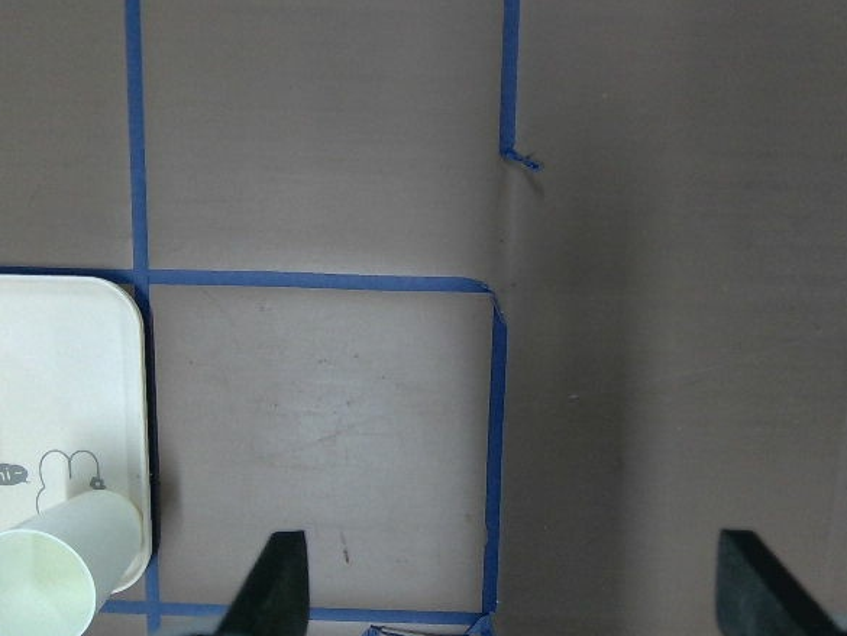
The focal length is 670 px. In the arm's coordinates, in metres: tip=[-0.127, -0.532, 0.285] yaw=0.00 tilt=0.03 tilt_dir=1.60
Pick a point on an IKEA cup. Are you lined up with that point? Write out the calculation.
IKEA cup: pixel (65, 597)
Going straight down, the gripper lands at: (489, 350)
Gap right in the picture ≈ -0.276 m
Gap up in the picture ≈ -0.149 m
Picture right, in the arm's axes = (cos(yaw), sin(yaw)) = (cos(0.00), sin(0.00)) = (1.000, 0.000)
Picture up, in the arm's axes = (-sin(yaw), cos(yaw)) = (0.000, 1.000)
Move = gap right * picture right + gap up * picture up = -0.276 * (1.000, 0.000) + (-0.149) * (0.000, 1.000) = (-0.276, -0.149) m
Target = tip + move = (-0.127, -0.532) + (-0.276, -0.149) = (-0.403, -0.681) m
Distance to move = sqrt((-0.276)^2 + (-0.149)^2) = 0.314 m
Lined up (within 0.02 m)? 0.314 >= 0.02, so no
